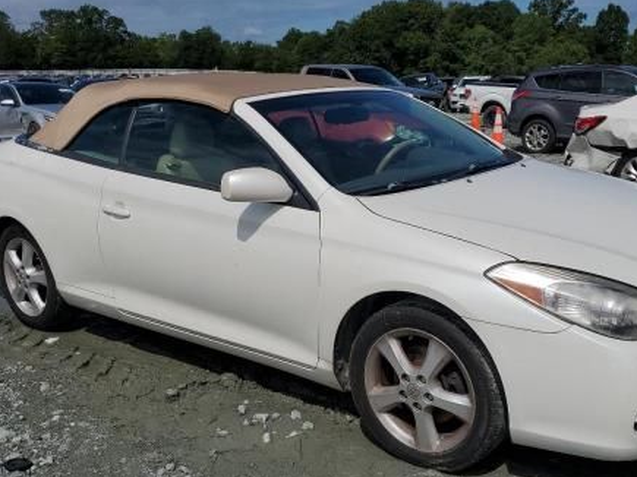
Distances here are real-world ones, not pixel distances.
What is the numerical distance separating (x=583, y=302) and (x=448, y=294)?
0.49 m

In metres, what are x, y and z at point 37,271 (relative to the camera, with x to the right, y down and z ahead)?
(-1.70, 0.20, 4.99)

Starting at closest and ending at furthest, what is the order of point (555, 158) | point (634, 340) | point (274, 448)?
point (634, 340), point (274, 448), point (555, 158)

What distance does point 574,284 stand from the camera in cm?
287

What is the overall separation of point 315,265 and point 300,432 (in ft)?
2.69

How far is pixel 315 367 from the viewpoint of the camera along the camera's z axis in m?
3.58

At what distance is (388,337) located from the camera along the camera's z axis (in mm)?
3256

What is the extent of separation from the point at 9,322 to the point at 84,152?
4.77 feet

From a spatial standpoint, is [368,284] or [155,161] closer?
[368,284]

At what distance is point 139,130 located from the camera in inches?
174

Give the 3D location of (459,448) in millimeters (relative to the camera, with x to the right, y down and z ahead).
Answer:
(551, 823, 3146)

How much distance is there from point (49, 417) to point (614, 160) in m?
6.48

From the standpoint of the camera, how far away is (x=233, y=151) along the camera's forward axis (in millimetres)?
3928

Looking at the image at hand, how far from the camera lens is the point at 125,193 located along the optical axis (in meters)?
4.26

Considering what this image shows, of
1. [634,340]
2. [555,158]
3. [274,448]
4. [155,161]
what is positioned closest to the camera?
[634,340]

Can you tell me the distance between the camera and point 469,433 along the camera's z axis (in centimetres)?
310

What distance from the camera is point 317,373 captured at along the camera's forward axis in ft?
11.8

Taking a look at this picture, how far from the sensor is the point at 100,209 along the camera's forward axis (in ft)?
14.4

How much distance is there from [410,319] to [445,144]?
4.78 feet

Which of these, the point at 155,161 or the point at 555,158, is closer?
the point at 155,161

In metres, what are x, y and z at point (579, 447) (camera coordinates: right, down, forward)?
(0.95, 0.76, 2.90)

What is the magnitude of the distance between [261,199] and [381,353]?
830 millimetres
